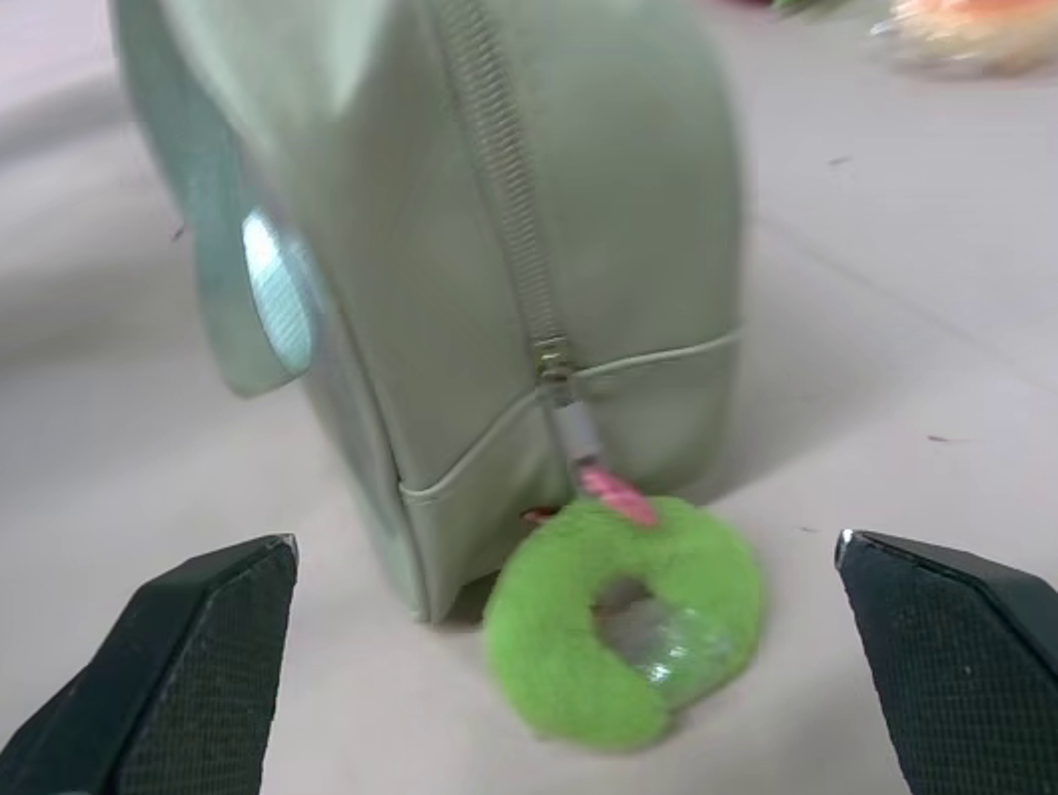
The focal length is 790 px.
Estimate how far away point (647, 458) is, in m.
0.21
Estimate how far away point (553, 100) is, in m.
0.15
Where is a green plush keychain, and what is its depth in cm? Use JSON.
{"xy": [571, 688], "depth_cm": 17.7}
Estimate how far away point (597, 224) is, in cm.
16.5
